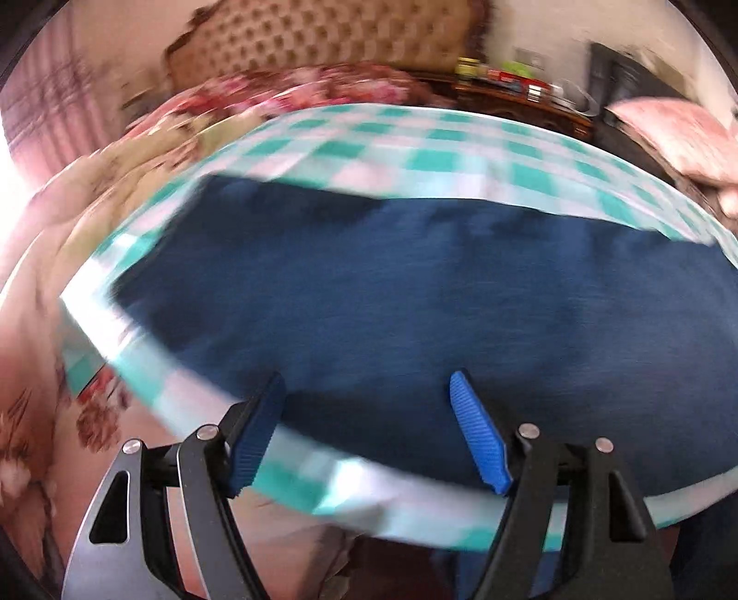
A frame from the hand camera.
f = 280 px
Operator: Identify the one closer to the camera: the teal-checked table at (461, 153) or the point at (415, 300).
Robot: The point at (415, 300)
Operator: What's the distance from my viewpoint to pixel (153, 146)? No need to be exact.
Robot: 47 cm
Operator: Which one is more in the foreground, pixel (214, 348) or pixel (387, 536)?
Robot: Pixel (387, 536)
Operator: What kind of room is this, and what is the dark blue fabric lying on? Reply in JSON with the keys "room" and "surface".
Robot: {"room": "bedroom", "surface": "teal and white checked cloth"}
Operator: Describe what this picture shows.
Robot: Two black gripper fingers with blue pads reach toward a dark blue piece of fabric spread on a teal and white checked surface, with a bed and a cluttered nightstand behind.
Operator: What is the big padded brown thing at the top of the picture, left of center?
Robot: It is a tufted headboard of a bed.
